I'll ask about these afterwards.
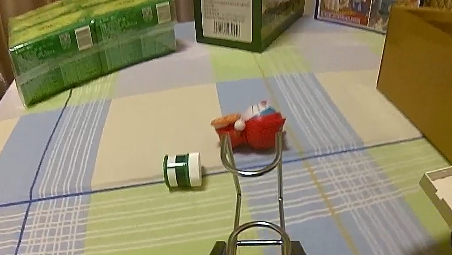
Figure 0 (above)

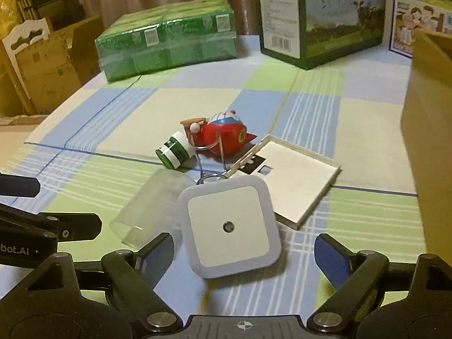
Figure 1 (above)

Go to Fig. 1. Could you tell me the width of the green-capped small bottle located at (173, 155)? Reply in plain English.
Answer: I'd put it at 3.5 cm.
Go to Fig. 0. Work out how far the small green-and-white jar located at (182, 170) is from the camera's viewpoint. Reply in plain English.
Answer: Looks like 29.1 cm.
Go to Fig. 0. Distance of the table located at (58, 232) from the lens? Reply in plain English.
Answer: It's about 25.6 cm away.
